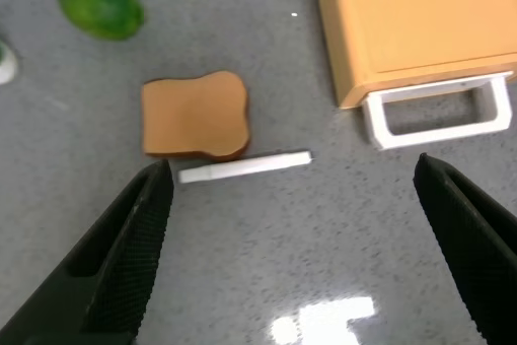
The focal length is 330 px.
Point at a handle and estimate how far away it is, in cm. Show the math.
Location: (489, 84)
Edge pixels: (365, 122), (509, 100)
Size in pixels = sqrt((509 - 365)**2 + (122 - 100)**2) = 146 px
Real size ~ 15.0 cm
Distance from the camera = focal length * real size / size in pixels = 330 * 15.0 / 146 = 33.9 cm
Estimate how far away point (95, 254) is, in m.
0.081
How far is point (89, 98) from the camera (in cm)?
37.2
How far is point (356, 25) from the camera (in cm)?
30.7
